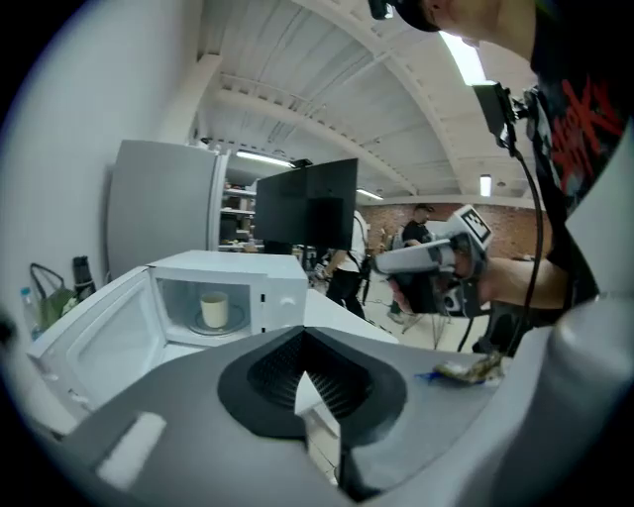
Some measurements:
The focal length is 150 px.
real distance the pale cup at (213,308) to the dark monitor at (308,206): 110cm.
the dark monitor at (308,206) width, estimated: 72cm.
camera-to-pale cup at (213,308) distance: 37cm.
